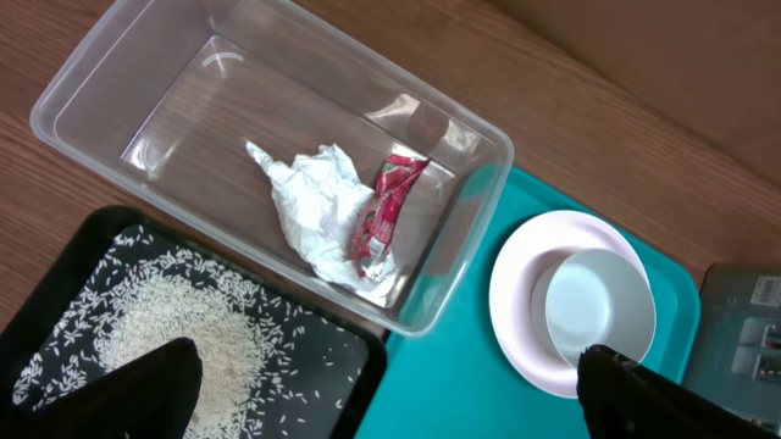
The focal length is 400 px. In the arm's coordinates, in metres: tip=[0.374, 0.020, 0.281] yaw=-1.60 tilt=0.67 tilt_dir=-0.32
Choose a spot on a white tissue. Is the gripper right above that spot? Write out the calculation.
White tissue: pixel (321, 195)
Spot straight below the gripper: (322, 311)
Offset right in the picture ≈ -0.007 m
Offset up in the picture ≈ 0.100 m
Picture right, in the arm's axes = (cos(yaw), sin(yaw)) = (cos(-1.60), sin(-1.60)) = (-0.029, -1.000)
Picture up, in the arm's axes = (-sin(yaw), cos(yaw)) = (1.000, -0.029)
Move = offset right × picture right + offset up × picture up = -0.007 × (-0.029, -1.000) + 0.100 × (1.000, -0.029) = (0.100, 0.004) m
Goal = tip + move = (0.374, 0.020) + (0.100, 0.004) = (0.474, 0.024) m
Distance to move = √(0.100² + 0.004²) = 0.100 m
Lined up (within 0.02 m)? 0.100 ≥ 0.02, so no
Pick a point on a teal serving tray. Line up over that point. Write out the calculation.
Teal serving tray: pixel (454, 394)
Spot straight below the gripper: (322, 311)
Offset right in the picture ≈ 0.129 m
Offset up in the picture ≈ -0.079 m
Picture right, in the arm's axes = (cos(yaw), sin(yaw)) = (cos(-1.60), sin(-1.60)) = (-0.029, -1.000)
Picture up, in the arm's axes = (-sin(yaw), cos(yaw)) = (1.000, -0.029)
Move = offset right × picture right + offset up × picture up = 0.129 × (-0.029, -1.000) + (-0.079) × (1.000, -0.029) = (-0.083, -0.127) m
Goal = tip + move = (0.374, 0.020) + (-0.083, -0.127) = (0.291, -0.107) m
Distance to move = √((-0.083)² + (-0.127)²) = 0.152 m
Lined up already (within 0.02 m)? 0.152 ≥ 0.02, so no
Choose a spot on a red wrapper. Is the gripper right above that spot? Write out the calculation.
Red wrapper: pixel (403, 168)
Spot straight below the gripper: (322, 311)
Offset right in the picture ≈ 0.072 m
Offset up in the picture ≈ 0.138 m
Picture right, in the arm's axes = (cos(yaw), sin(yaw)) = (cos(-1.60), sin(-1.60)) = (-0.029, -1.000)
Picture up, in the arm's axes = (-sin(yaw), cos(yaw)) = (1.000, -0.029)
Move = offset right × picture right + offset up × picture up = 0.072 × (-0.029, -1.000) + 0.138 × (1.000, -0.029) = (0.136, -0.076) m
Goal = tip + move = (0.374, 0.020) + (0.136, -0.076) = (0.510, -0.056) m
Distance to move = √(0.136² + (-0.076)²) = 0.156 m
Lined up (within 0.02 m)? 0.156 ≥ 0.02, so no
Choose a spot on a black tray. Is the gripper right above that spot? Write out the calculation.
Black tray: pixel (71, 273)
Spot straight below the gripper: (322, 311)
Offset right in the picture ≈ -0.208 m
Offset up in the picture ≈ 0.030 m
Picture right, in the arm's axes = (cos(yaw), sin(yaw)) = (cos(-1.60), sin(-1.60)) = (-0.029, -1.000)
Picture up, in the arm's axes = (-sin(yaw), cos(yaw)) = (1.000, -0.029)
Move = offset right × picture right + offset up × picture up = -0.208 × (-0.029, -1.000) + 0.030 × (1.000, -0.029) = (0.036, 0.207) m
Goal = tip + move = (0.374, 0.020) + (0.036, 0.207) = (0.410, 0.227) m
Distance to move = √(0.036² + 0.207²) = 0.210 m
Lined up (within 0.02 m)? 0.210 ≥ 0.02, so no
